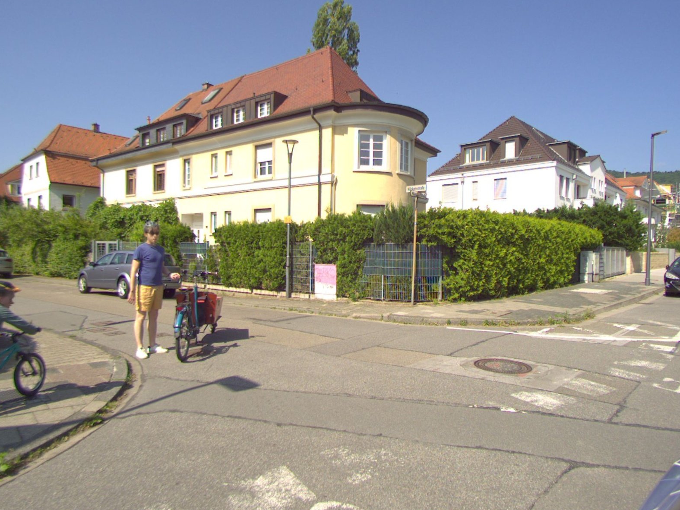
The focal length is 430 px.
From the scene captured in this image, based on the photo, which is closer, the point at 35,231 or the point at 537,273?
the point at 537,273

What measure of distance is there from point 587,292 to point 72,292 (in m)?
17.3

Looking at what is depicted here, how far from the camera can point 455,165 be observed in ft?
132

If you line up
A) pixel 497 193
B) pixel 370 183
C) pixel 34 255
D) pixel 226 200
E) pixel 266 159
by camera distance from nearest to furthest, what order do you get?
pixel 370 183
pixel 266 159
pixel 226 200
pixel 34 255
pixel 497 193

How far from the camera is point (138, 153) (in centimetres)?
2711

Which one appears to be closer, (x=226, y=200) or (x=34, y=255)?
(x=226, y=200)

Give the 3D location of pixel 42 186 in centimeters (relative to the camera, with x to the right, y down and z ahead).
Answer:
(-2606, -576, 3778)

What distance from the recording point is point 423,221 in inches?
432

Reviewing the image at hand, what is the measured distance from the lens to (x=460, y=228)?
11.1 meters

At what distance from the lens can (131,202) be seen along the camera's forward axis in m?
28.6

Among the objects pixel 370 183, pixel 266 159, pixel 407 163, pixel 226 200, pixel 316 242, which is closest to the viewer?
pixel 316 242

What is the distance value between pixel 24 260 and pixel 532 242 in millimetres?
27622

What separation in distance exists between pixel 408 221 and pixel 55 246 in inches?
810

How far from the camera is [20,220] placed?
2259cm

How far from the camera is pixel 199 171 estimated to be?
2408 centimetres

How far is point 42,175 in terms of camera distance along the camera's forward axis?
37727 mm

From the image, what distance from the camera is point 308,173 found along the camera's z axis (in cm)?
1929

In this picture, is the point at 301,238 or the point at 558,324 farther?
the point at 301,238

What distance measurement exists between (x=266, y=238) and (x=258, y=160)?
9.09 meters

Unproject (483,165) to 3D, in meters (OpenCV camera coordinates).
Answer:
(12.75, -7.64, 37.86)

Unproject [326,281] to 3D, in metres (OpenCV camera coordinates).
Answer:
(-0.39, 0.74, 12.28)

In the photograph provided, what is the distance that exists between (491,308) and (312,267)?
5.21 meters

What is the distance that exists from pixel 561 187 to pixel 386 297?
28795mm
